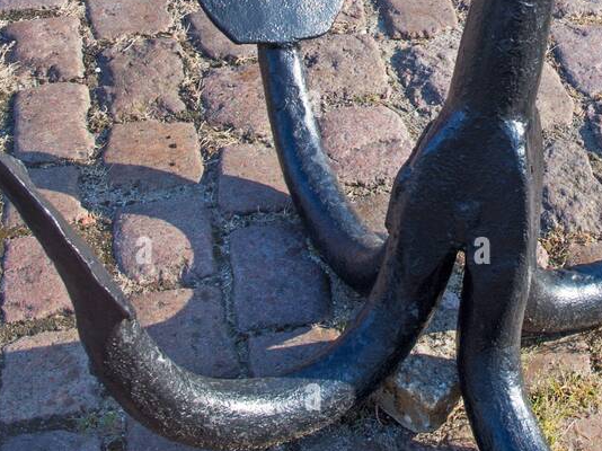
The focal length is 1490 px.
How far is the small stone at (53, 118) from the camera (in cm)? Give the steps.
Opposite edges: (57, 82), (57, 162)
Actual size ~ 16.0 cm
Apparent size = 162 - 82 = 80 px
Depth = focal length * actual size / apparent size = 1490 * 16.0 / 80 = 298.0 cm
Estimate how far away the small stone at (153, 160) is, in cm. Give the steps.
Opposite edges: (104, 156), (201, 156)
Actual size ~ 19.2 cm
Apparent size = 201 - 104 = 97 px
Depth = focal length * actual size / apparent size = 1490 * 19.2 / 97 = 294.9 cm
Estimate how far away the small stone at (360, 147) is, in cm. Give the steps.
Opposite edges: (323, 146), (412, 146)
Actual size ~ 18.2 cm
Apparent size = 412 - 323 = 89 px
Depth = focal length * actual size / apparent size = 1490 * 18.2 / 89 = 304.7 cm
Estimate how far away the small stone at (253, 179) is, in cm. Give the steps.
Opposite edges: (217, 191), (287, 191)
Actual size ~ 13.8 cm
Apparent size = 287 - 217 = 70 px
Depth = focal length * actual size / apparent size = 1490 * 13.8 / 70 = 293.7 cm
